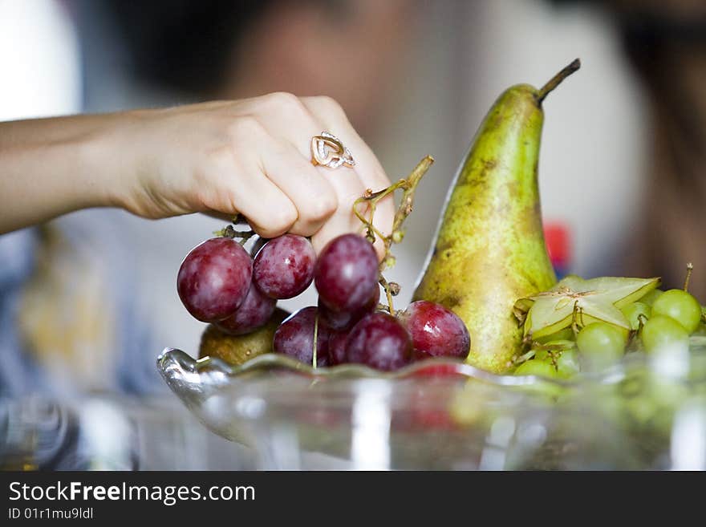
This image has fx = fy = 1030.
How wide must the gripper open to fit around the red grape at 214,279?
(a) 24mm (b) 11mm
(a)

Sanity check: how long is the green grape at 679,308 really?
16mm.

